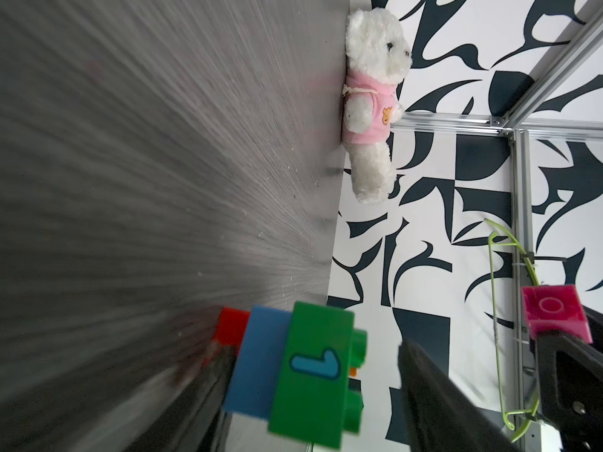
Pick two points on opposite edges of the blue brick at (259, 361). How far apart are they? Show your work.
True span ~ 1.4 cm
Edge pixels: (238, 357), (280, 366)
Span in pixels = sqrt((280 - 238)**2 + (366 - 357)**2) = 43 px
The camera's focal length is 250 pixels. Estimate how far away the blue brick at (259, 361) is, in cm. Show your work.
Distance from the camera = focal length * true span / span in pixels = 250 * 1.4 / 43 = 8.1 cm
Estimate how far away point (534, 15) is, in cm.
42.5
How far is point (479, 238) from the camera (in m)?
0.607
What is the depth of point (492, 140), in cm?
66.0
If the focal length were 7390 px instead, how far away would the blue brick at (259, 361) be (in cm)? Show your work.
Distance from the camera = focal length * true span / span in pixels = 7390 * 1.4 / 43 = 240.6 cm
